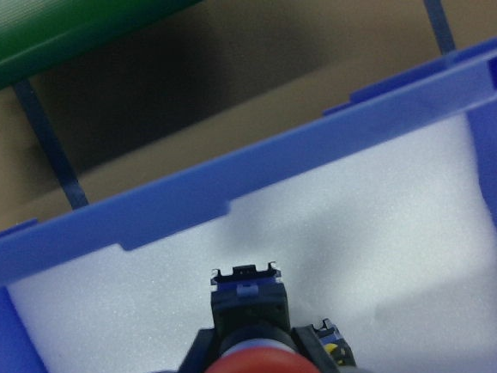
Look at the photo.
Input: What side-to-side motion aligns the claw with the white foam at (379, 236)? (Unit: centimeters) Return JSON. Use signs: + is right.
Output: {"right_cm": 7.6}
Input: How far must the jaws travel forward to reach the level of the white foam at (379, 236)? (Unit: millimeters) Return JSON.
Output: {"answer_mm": 70}
